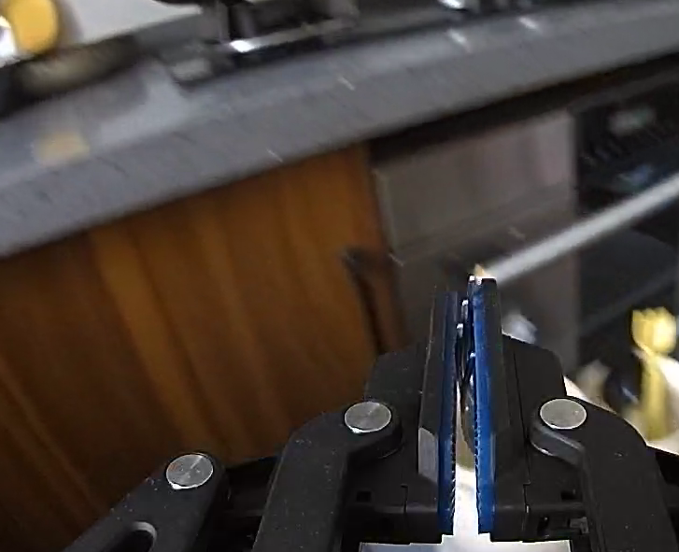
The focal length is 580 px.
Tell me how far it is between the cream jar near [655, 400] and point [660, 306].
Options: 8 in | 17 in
17 in
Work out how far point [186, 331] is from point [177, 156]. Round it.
6 in
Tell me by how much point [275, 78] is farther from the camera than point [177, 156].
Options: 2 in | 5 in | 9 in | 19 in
2 in
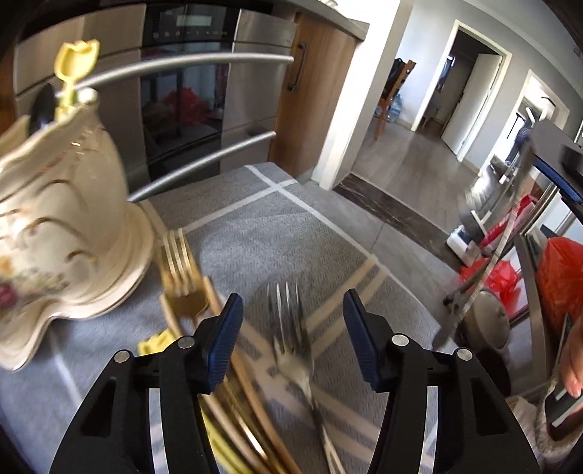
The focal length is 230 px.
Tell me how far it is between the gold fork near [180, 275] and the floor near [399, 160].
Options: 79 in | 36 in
79 in
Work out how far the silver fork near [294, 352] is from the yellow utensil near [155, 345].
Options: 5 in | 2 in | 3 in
3 in
